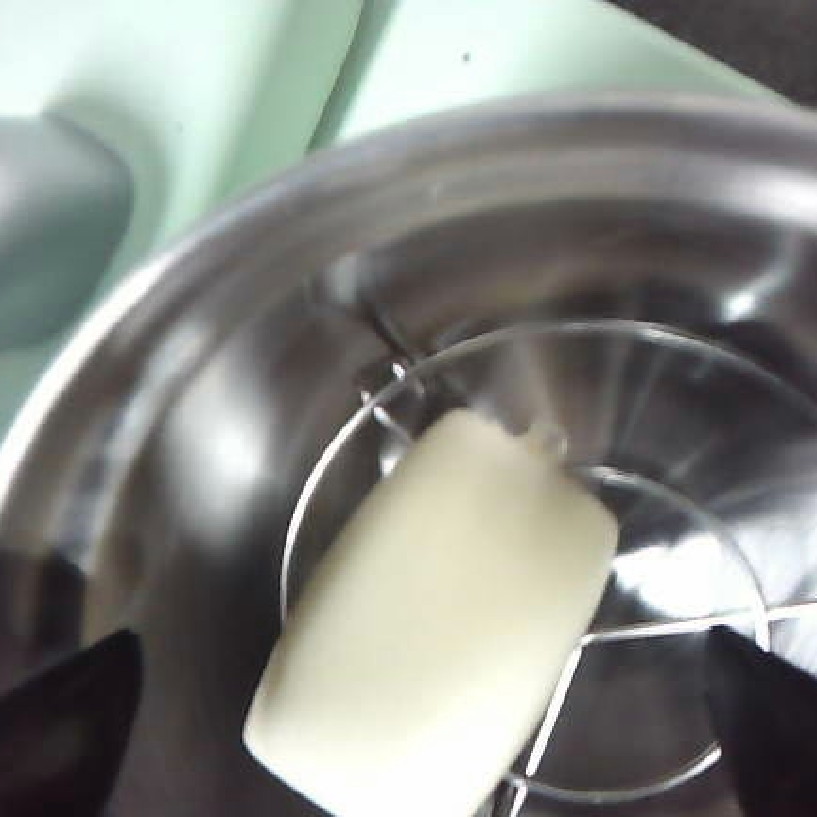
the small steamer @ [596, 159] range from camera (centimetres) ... 10.1
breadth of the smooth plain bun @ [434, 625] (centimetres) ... 3.6
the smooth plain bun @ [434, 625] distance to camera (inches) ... 4.4
